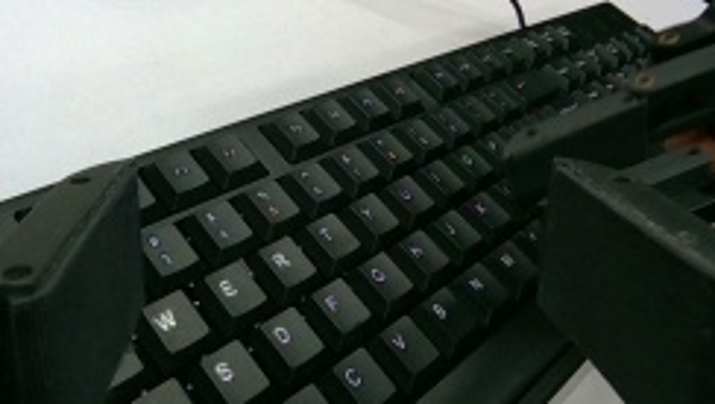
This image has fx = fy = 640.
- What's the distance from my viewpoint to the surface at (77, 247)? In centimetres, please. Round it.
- About 7 centimetres
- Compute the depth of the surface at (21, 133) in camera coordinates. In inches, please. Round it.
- About 8 inches
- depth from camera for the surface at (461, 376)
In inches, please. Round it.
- About 7 inches
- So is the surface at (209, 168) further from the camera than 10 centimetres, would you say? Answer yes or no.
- Yes
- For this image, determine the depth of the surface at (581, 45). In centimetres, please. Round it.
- About 36 centimetres
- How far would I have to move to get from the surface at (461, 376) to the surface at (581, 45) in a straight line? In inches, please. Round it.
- About 9 inches
